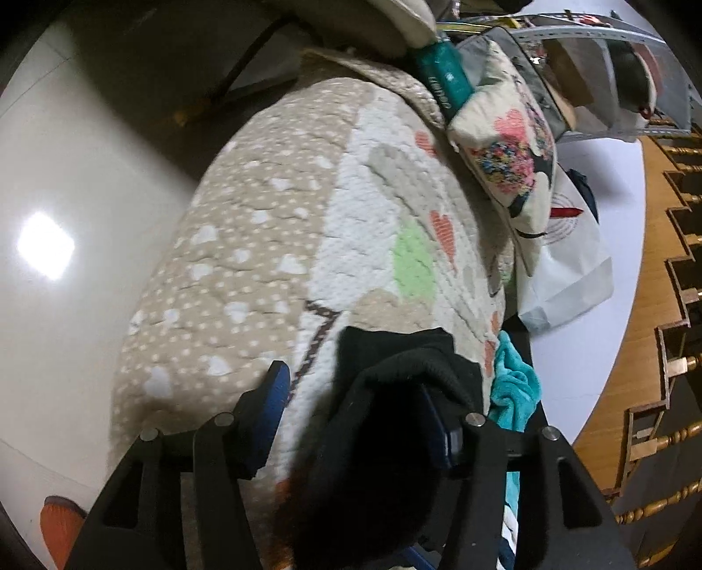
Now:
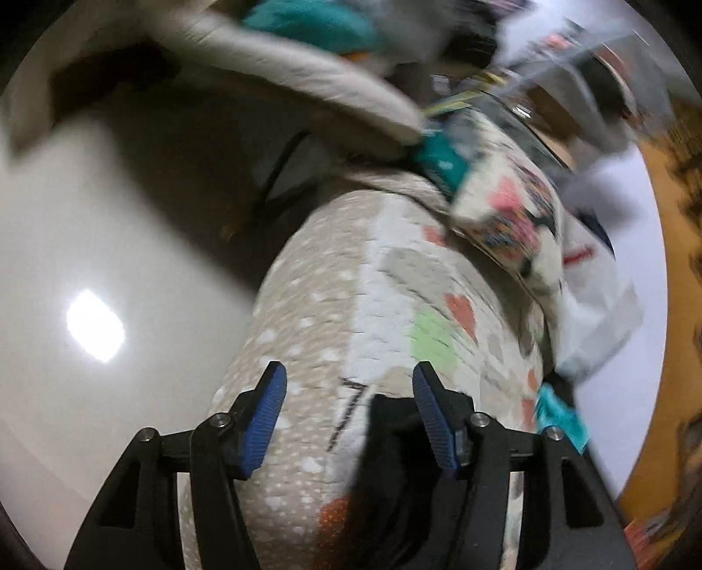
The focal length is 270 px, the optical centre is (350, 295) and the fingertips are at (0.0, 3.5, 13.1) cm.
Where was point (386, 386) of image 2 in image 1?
[361, 315]
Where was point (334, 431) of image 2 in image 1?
[292, 377]
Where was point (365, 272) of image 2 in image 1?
[346, 163]
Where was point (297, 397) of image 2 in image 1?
[242, 327]
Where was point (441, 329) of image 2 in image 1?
[424, 250]
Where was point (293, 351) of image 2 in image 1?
[240, 257]
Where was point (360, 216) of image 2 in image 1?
[346, 101]
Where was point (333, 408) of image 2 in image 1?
[292, 344]
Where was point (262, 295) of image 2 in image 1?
[206, 180]
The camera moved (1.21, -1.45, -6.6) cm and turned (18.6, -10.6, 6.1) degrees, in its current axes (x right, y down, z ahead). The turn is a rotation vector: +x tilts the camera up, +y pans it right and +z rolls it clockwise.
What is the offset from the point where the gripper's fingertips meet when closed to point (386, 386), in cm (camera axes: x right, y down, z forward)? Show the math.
Match in image 1: (361, 315)
Lens distortion: small
Corrected for the turn = (361, 315) rotated by (-18.6, 10.6, -6.1) degrees = (423, 406)
Shift in x = 423 - 386 = 37 px
Pixels from centre = 423 - 350 = 73 px
Depth = (focal length * move right - pixels from centre * move ahead) / shift = (270 * 1.21 - 73 * (-6.6)) / 37 = (326.7 - (-481.8)) / 37 = 808.5 / 37 = 21.9 cm
Right of the camera ≈ 3.1 cm
Down from the camera ≈ 7.8 cm
Offset = (right, down, depth) - fingertips = (3.1, 7.8, 21.9) - (0.0, 3.5, 13.1) = (3.1, 4.3, 8.8) cm
Would closing now pinch that exact spot? no
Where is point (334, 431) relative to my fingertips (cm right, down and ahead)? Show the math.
Match in image 1: (292, 377)
Lens distortion: too large to triangulate
Estimated depth ≈ 18.5 cm
Right of the camera ≈ -1.2 cm
Down from the camera ≈ 10.2 cm
Offset = (right, down, depth) - fingertips = (-1.2, 10.2, 18.5) - (0.0, 3.5, 13.1) = (-1.2, 6.7, 5.4) cm
Would closing now pinch that exact spot? no
